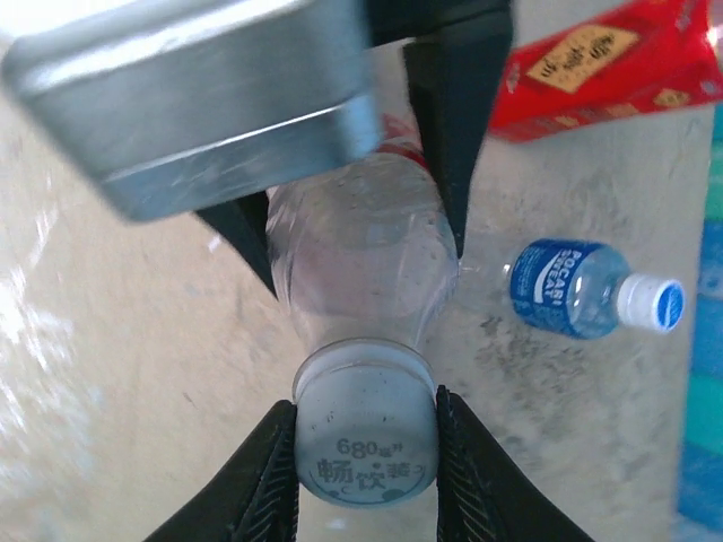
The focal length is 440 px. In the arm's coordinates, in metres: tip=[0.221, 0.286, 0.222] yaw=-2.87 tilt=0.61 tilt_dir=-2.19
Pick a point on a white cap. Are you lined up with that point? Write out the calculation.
White cap: at (367, 446)
Spot straight below the gripper: (368, 419)
Offset right in the image ~ -0.004 m
Offset up in the image ~ -0.002 m
Image right, in the arm's axes = (cos(yaw), sin(yaw)) = (cos(-2.87), sin(-2.87)) = (-0.963, -0.268)
Image up, in the arm's axes = (-sin(yaw), cos(yaw)) = (0.268, -0.963)
Move = offset right * image right + offset up * image up = -0.004 * (-0.963, -0.268) + (-0.002) * (0.268, -0.963) = (0.003, 0.003) m
Goal = tip + move = (0.221, 0.286) + (0.003, 0.003) = (0.224, 0.289) m
Distance to move = sqrt(0.003**2 + 0.003**2) = 0.004 m
Lined up (within 0.02 m)? 0.004 < 0.02, so yes
